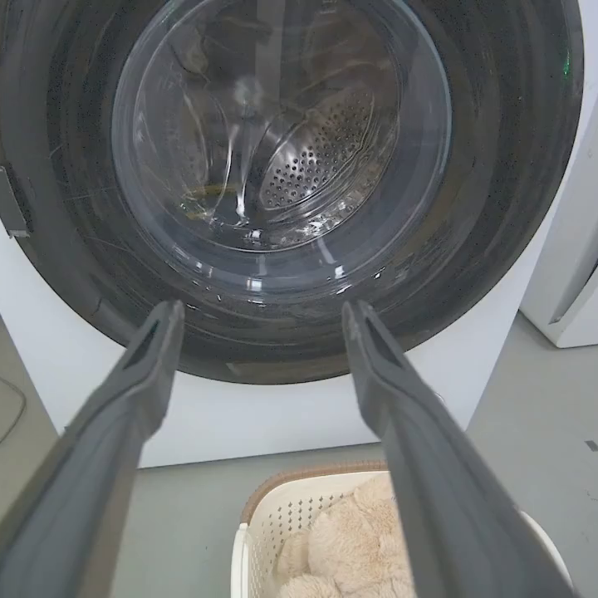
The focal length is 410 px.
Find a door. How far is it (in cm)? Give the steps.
Position in the image: (491, 166)
Opposite edges: (13, 192), (556, 192)
Span in pixels = 556 − 13 = 543 px
Physical span ≈ 46.6 cm
Distance from the camera = focal length × physical span / span in pixels = 410 × 46.6 / 543 = 35.2 cm
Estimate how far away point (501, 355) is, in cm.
83.8
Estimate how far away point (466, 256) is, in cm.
40.1
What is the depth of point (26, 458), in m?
0.669
